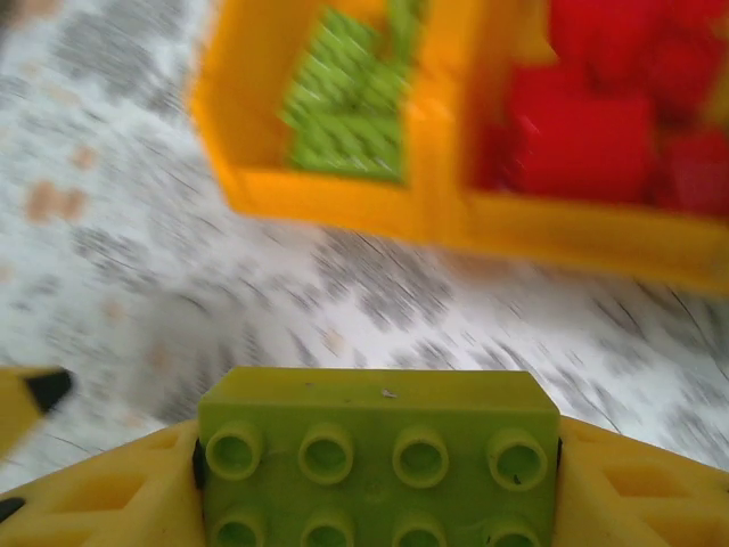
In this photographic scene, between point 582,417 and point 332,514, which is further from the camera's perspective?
point 582,417

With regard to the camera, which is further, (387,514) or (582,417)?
(582,417)

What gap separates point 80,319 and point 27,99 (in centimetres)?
23.1

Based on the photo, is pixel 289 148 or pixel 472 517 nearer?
pixel 472 517

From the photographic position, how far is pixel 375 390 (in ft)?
0.264

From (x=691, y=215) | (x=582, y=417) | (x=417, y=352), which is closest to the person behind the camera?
(x=691, y=215)

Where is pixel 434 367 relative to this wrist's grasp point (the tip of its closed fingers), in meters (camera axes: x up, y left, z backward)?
(-0.011, -0.032, -0.128)

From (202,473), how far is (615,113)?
17.0cm

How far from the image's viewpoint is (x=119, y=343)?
30.3 cm

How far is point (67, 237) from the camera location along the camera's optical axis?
34.5 cm

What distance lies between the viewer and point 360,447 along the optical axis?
0.246 feet

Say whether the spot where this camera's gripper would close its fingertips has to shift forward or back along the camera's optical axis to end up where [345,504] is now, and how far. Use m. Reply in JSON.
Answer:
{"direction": "back", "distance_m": 0.017}

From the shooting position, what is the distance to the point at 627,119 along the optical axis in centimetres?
15.6

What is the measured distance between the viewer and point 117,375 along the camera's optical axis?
0.298 meters

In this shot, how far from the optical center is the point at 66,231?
1.137 ft

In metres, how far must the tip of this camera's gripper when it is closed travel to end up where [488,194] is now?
0.128

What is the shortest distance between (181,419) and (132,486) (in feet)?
0.741

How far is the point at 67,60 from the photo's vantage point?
0.390 meters

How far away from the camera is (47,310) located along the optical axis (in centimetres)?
33.8

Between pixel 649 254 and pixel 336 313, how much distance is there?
0.494ft

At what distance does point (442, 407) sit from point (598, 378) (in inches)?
5.95

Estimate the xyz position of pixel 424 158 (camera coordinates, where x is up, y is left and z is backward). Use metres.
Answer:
(0.045, -0.022, -0.174)

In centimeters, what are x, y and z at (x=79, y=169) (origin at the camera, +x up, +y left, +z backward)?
(8.4, 23.3, -35.5)

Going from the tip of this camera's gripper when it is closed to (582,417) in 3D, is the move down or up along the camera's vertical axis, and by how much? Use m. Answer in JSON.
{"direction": "down", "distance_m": 0.028}

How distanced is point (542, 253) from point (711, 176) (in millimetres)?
64

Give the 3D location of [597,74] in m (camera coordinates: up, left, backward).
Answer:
(0.086, -0.099, -0.191)

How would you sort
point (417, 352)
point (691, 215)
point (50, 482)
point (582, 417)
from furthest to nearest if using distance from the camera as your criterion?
point (417, 352), point (582, 417), point (691, 215), point (50, 482)
